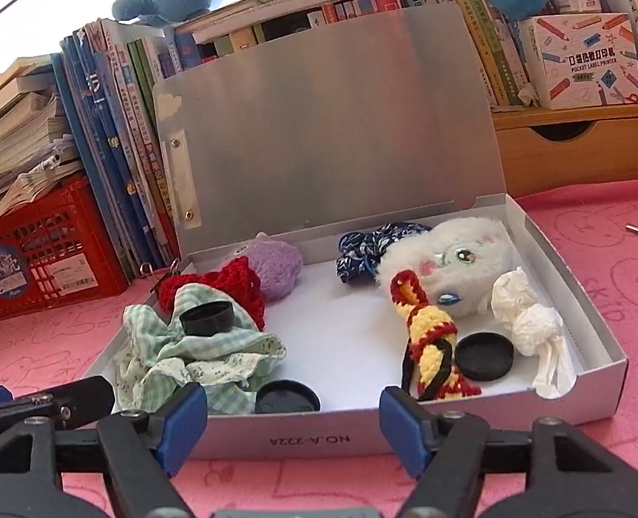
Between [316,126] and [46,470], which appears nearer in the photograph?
[46,470]

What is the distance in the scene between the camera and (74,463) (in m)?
0.07

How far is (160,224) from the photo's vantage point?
1.492ft

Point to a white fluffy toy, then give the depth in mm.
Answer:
[455,264], 252 mm

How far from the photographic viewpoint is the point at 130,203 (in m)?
0.44

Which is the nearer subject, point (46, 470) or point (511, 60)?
point (46, 470)

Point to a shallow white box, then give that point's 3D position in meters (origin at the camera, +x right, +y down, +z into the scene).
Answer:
(598, 376), at (0.117, 0.047, 0.152)

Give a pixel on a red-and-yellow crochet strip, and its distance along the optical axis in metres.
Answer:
[427, 336], 0.220 metres

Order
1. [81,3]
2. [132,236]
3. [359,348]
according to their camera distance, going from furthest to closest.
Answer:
[81,3], [132,236], [359,348]

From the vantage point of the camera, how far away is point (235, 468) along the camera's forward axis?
0.20m

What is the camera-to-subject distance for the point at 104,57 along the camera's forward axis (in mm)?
380

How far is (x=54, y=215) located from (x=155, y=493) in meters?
0.47

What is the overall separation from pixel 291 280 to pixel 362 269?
0.06 metres

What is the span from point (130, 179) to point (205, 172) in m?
0.09

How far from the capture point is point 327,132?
1.265 ft

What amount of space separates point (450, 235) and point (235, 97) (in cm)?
24.7

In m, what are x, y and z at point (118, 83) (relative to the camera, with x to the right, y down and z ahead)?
(-0.203, -0.184, 0.394)

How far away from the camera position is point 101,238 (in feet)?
1.46

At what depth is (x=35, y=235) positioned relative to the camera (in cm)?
44.4

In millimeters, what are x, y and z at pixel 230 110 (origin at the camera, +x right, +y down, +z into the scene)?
(-83, -143, 399)
